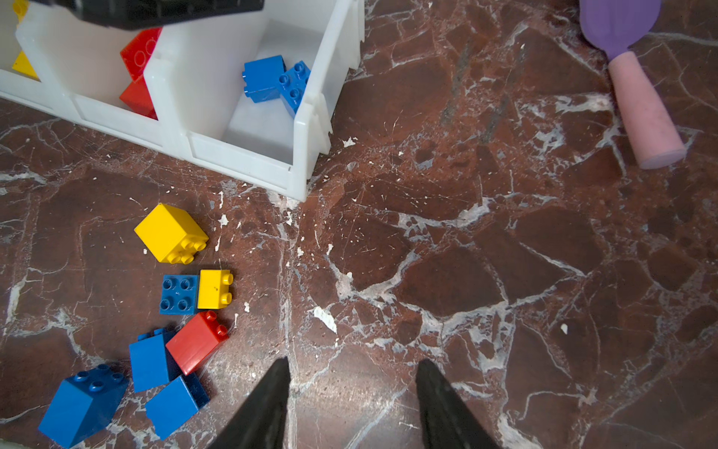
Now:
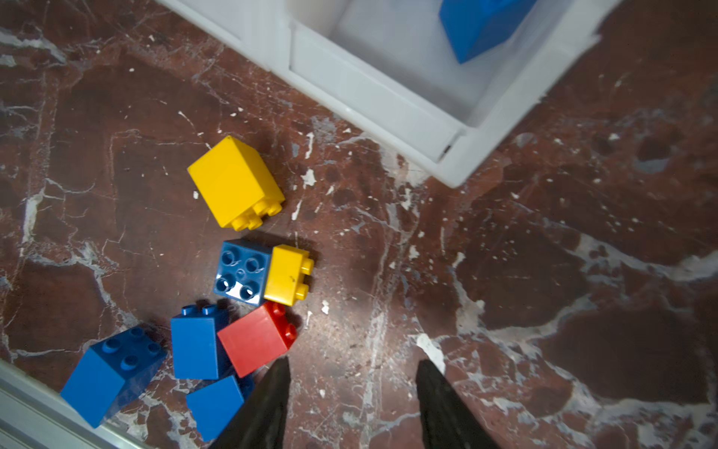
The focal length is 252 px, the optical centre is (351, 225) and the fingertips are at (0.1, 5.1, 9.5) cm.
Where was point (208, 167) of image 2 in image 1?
[147, 225]
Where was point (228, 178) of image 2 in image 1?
[161, 228]
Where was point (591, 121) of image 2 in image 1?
[386, 147]
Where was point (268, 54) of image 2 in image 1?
[179, 152]
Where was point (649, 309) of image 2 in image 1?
[450, 249]
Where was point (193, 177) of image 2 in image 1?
[139, 235]
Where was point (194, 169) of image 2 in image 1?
[138, 229]
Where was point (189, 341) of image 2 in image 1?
[144, 358]
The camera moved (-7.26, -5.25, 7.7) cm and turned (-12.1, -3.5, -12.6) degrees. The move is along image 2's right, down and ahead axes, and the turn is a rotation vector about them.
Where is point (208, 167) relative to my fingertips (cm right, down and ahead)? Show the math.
Match in image 1: (147, 225)
Lens distortion: small
Corrected for the turn = (147, 225) rotated by (12.1, 3.5, 12.6) degrees = (174, 129)
Parallax in y = 129 - 167 = -38 px
Pixels from centre = 129 - 225 = -96 px
Depth = (focal length * move down - pixels from centre * move ahead) / parallax = (252 * (-5.25) - (-96) * 7.7) / (-38) = (-1323 - (-739.2)) / (-38) = -583.8 / (-38) = 15.4 cm
Right of the camera ≈ -8.8 cm
Down from the camera ≈ -3.3 cm
Offset = (right, down, depth) - fingertips = (-8.8, -3.3, 15.4) - (0.1, 5.1, 9.5) = (-8.9, -8.4, 5.9) cm
Is that point where the fingertips would close? no
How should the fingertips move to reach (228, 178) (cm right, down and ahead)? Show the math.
Match in image 1: (161, 228)
Lens distortion: small, but non-square pixels can throw off triangulation
Depth by eye ≈ 14.3 cm
Right of the camera ≈ -6.9 cm
Down from the camera ≈ -2.5 cm
Offset = (right, down, depth) - fingertips = (-6.9, -2.5, 14.3) - (0.1, 5.1, 9.5) = (-7.0, -7.6, 4.8) cm
Is that point where the fingertips would close? no
